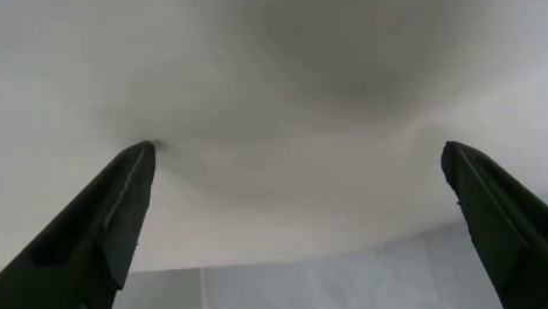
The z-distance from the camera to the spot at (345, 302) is 729mm.
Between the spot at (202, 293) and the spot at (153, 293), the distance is 133mm.
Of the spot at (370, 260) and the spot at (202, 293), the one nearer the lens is the spot at (370, 260).
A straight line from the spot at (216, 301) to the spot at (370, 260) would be 412mm long.
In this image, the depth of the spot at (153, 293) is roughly 794mm.
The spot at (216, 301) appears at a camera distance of 916mm.
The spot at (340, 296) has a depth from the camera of 735mm.
